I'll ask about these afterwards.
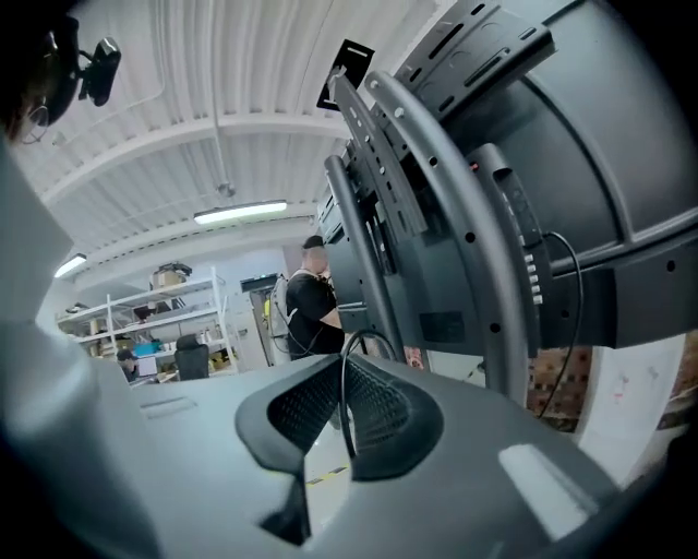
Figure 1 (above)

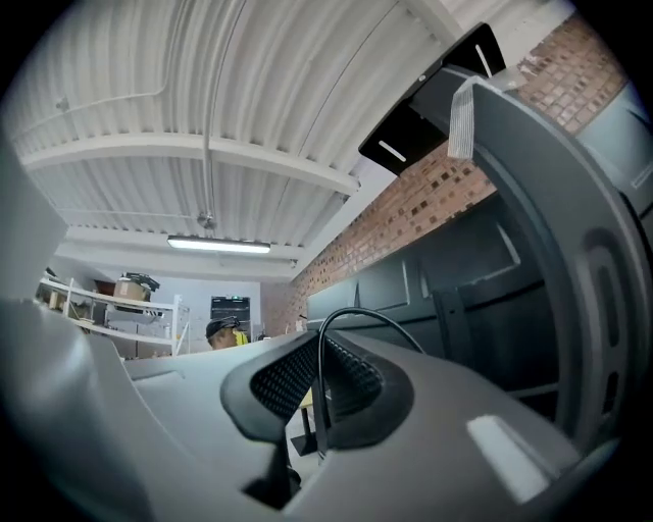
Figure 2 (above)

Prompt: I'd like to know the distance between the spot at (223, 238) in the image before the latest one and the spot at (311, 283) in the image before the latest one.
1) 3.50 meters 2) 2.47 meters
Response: 2

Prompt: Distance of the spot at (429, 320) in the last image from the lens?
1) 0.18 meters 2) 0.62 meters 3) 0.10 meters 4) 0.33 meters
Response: 1

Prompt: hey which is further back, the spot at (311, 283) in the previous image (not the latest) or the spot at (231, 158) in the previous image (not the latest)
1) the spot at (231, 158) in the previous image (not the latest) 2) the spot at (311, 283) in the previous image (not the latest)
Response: 1

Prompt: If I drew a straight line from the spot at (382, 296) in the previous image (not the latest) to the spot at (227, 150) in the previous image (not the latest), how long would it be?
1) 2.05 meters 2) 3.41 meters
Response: 1

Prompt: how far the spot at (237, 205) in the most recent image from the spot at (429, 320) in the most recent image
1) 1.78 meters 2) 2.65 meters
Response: 1

